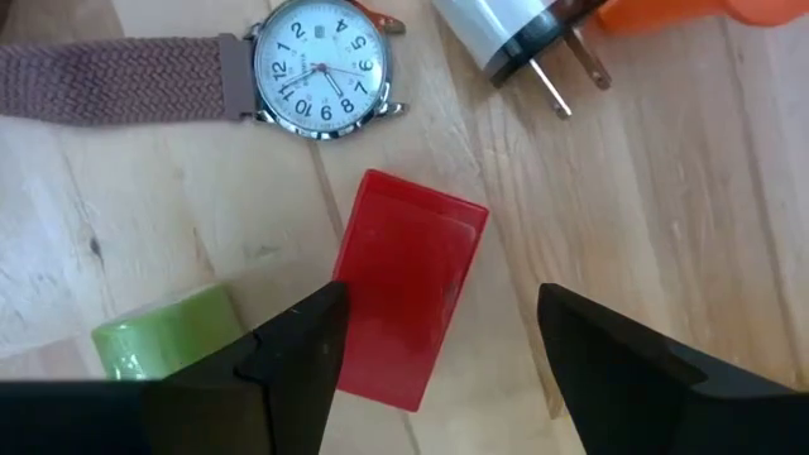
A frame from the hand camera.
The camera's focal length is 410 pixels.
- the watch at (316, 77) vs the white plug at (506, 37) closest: the white plug
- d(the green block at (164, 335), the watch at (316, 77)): 3 inches
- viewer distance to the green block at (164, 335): 4 inches
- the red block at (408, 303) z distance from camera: 4 inches
